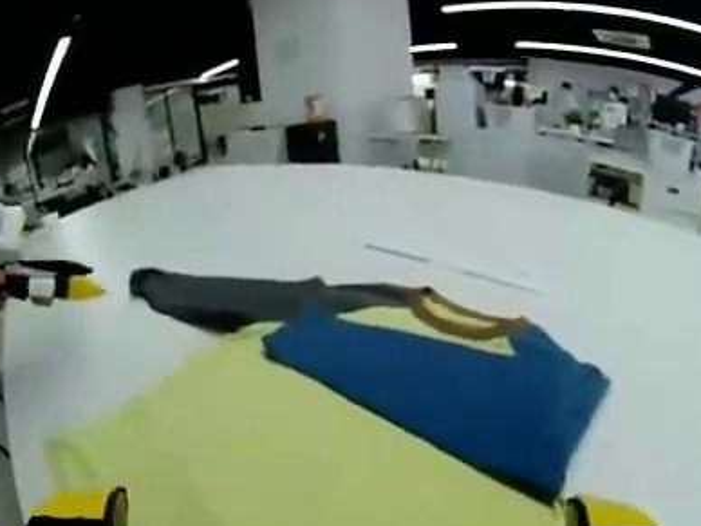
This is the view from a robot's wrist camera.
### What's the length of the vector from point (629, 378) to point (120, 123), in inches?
Approx. 237.9 in

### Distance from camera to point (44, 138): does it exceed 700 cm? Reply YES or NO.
NO

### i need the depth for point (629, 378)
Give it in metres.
Approx. 0.281 m

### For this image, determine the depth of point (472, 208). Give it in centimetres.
Approx. 79.3 cm

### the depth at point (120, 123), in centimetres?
Approx. 461.6 cm

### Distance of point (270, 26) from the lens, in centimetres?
Approx. 293.1 cm

